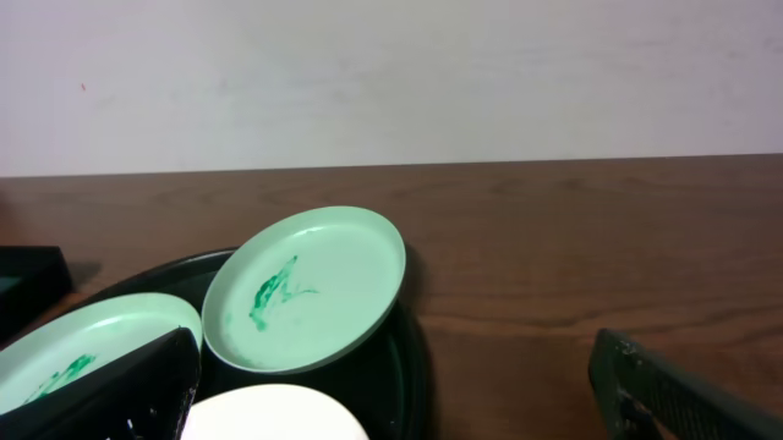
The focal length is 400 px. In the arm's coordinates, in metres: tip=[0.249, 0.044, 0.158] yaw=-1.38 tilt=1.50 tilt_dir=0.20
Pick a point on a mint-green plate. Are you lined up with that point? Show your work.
Mint-green plate: at (300, 298)
Where the gripper would land if it went straight down: below the picture
Error right in the picture ≈ -0.103 m
Error up in the picture ≈ 0.207 m
Picture right, in the arm's axes = (cos(yaw), sin(yaw)) = (cos(-1.38), sin(-1.38)) = (0.190, -0.982)
Picture up, in the arm's axes = (-sin(yaw), cos(yaw)) = (0.982, 0.190)
Move = error right · picture right + error up · picture up = -0.103 · (0.190, -0.982) + 0.207 · (0.982, 0.190) = (0.184, 0.140) m
Target = tip + move = (0.249, 0.044) + (0.184, 0.140) = (0.433, 0.184) m
Length of the move = √(0.184² + 0.140²) = 0.231 m
Lined up (within 0.02 m)? 0.231 ≥ 0.02, so no
